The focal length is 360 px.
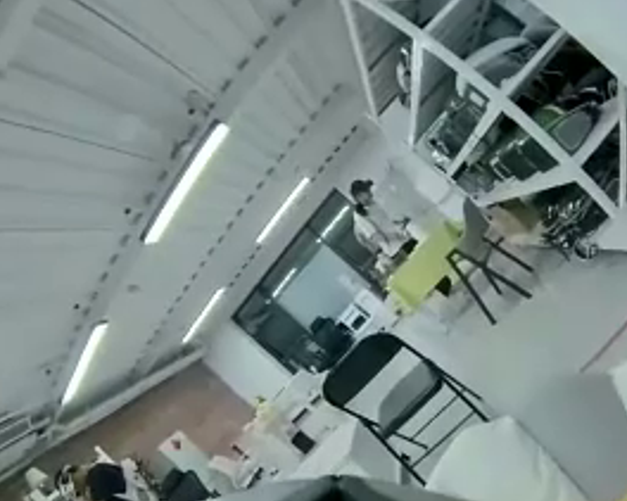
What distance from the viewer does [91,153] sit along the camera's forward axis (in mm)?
2422

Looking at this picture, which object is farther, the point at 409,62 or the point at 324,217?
the point at 324,217

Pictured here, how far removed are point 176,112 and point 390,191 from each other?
12.819 ft

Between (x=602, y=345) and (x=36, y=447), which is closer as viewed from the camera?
(x=602, y=345)

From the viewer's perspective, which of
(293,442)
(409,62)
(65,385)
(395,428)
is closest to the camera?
(395,428)

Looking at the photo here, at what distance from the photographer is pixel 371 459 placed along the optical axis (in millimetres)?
1737

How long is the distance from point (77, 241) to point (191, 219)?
1656 millimetres

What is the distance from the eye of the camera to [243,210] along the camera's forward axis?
5.53m

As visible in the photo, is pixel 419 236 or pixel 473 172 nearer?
pixel 473 172

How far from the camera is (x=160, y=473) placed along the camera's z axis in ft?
13.96

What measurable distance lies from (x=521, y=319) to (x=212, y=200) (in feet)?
12.25

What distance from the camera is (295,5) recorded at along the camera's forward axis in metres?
3.02

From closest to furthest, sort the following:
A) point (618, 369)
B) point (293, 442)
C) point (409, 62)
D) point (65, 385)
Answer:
1. point (618, 369)
2. point (409, 62)
3. point (65, 385)
4. point (293, 442)

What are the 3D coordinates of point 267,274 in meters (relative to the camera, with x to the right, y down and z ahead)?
(-0.719, 0.360, 5.545)

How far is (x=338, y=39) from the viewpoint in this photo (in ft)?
13.07

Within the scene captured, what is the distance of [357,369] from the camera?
5.153 ft

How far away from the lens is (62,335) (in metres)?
3.52

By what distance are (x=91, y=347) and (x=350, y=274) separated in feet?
11.56

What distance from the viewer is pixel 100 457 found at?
147.34 inches

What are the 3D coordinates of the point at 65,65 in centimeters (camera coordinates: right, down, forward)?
(-143.3, -110.6, 180.3)

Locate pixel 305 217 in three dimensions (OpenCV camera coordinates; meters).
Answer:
(-0.128, -0.511, 5.505)

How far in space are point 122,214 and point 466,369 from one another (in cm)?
325.8

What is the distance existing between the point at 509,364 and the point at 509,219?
5.093 feet
